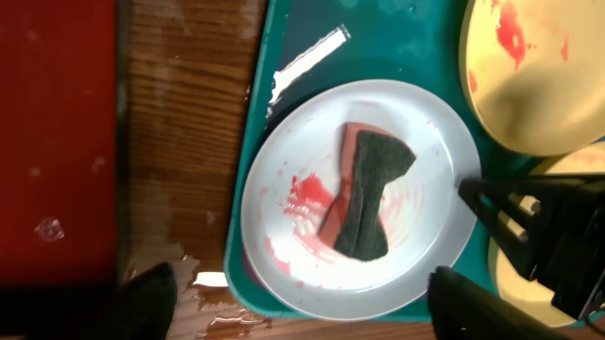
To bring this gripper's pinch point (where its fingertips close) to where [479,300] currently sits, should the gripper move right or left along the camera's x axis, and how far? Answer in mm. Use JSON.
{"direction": "right", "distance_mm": 42}

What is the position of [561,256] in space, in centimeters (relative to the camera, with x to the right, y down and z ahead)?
(14.5, 4.8, 17.1)

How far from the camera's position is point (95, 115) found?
0.188 meters

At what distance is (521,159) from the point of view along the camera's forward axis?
0.267 metres

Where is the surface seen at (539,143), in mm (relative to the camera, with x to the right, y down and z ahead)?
(198, -23, 255)

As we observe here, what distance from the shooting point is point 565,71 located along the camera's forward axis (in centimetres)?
25.3

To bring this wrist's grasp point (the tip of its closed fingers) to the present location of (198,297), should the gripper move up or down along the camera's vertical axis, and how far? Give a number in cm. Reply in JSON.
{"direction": "down", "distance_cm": 6.4}

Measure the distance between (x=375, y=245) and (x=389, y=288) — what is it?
6.8 cm

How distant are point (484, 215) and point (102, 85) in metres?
0.274

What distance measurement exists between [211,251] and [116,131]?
0.345 feet

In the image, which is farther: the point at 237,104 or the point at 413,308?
the point at 413,308

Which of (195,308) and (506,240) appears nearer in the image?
(506,240)

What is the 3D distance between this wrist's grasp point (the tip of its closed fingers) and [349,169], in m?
0.137

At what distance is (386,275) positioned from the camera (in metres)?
0.264

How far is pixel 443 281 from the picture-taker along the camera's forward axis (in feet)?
0.285

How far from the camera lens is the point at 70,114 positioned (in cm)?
18.5

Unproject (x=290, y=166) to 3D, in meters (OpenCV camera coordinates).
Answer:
(-0.009, -0.003, 0.223)

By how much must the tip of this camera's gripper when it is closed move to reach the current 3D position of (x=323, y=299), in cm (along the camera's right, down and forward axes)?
(1.8, 7.1, 15.4)

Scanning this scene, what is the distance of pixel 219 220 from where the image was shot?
225mm

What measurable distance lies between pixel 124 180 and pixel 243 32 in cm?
12.6

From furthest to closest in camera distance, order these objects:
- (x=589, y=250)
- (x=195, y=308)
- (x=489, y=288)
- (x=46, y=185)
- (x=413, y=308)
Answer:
(x=489, y=288) → (x=413, y=308) → (x=195, y=308) → (x=46, y=185) → (x=589, y=250)

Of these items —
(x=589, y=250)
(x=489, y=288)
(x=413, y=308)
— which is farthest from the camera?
(x=489, y=288)

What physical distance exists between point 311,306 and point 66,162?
0.198 m

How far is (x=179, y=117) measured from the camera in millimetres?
202

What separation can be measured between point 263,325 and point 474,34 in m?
0.277

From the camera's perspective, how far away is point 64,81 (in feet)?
0.590

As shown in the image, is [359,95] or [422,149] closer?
[359,95]
